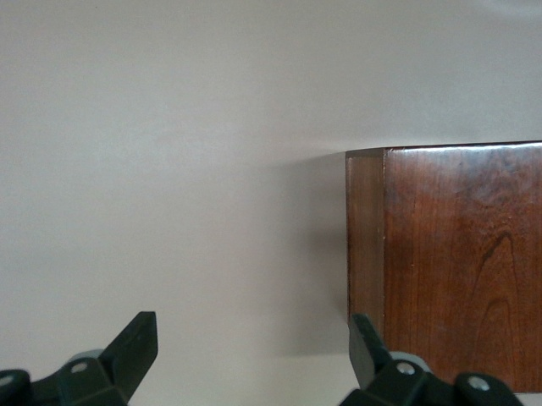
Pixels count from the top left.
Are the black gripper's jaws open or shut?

The jaws are open, with a wide gap between them.

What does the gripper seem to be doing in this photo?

It seems to be approaching or positioned near a glossy brown wooden object.

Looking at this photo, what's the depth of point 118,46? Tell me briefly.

The z-distance from the camera to point 118,46 is 58 centimeters.

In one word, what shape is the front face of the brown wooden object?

Rectangular

